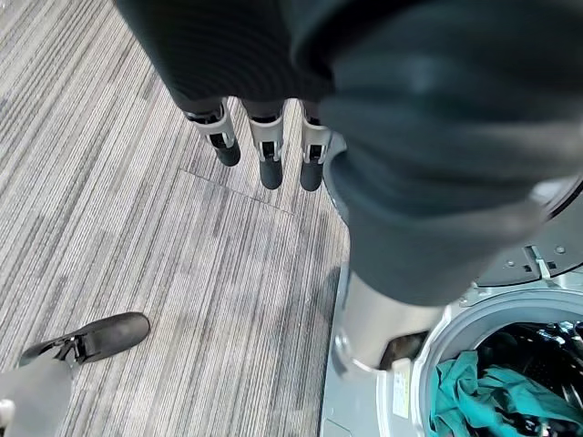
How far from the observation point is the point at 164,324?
52.8 centimetres

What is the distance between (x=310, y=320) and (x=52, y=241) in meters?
0.52

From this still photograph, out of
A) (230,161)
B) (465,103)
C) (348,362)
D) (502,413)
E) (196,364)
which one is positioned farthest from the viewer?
(196,364)

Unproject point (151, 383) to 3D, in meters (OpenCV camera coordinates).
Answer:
(-0.254, 0.262, 0.500)

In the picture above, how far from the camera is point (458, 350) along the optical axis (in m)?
0.47

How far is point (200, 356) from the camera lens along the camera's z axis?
0.55 meters

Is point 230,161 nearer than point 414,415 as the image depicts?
Yes

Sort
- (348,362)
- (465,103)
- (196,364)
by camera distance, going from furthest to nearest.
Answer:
(196,364) → (348,362) → (465,103)

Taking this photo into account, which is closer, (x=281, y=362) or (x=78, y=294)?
(x=78, y=294)

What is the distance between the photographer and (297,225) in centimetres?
72.0

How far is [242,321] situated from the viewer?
1.961 feet

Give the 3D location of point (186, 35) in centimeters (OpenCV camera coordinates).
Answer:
(-2.4, -4.3, 6.3)

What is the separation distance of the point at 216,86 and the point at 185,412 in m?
0.60

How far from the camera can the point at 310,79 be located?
68mm

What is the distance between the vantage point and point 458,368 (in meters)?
0.45

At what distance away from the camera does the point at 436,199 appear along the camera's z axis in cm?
6.5

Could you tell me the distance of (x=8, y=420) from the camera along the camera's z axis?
223mm

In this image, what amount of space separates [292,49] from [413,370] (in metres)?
0.55

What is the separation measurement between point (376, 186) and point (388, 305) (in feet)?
0.14

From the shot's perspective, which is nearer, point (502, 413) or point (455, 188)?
point (455, 188)

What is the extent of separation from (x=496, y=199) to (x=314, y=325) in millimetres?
661

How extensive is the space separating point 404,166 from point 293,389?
664mm

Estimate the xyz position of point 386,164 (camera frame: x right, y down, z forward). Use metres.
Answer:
(0.020, -0.016, 0.065)
